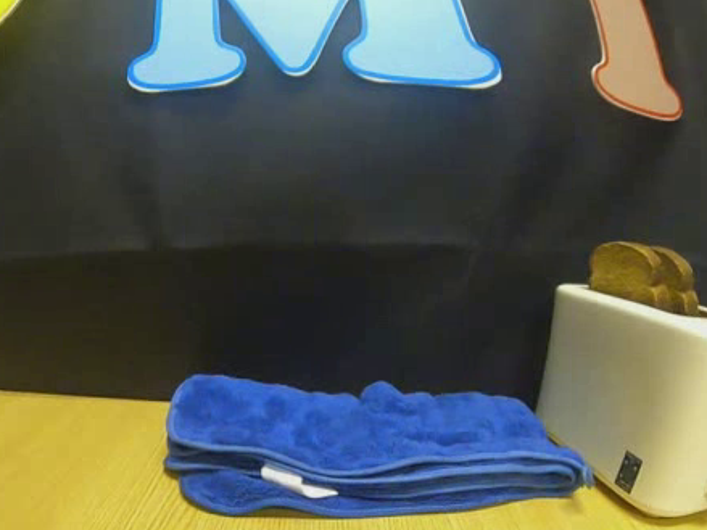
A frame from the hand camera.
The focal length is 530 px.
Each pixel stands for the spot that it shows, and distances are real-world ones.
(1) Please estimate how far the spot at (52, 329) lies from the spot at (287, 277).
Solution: 273 mm
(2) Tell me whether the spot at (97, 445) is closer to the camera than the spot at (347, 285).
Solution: Yes
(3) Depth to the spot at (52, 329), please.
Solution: 503 mm
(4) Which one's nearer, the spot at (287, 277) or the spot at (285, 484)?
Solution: The spot at (285, 484)
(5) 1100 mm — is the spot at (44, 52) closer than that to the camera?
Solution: Yes
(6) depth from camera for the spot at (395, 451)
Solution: 375 mm
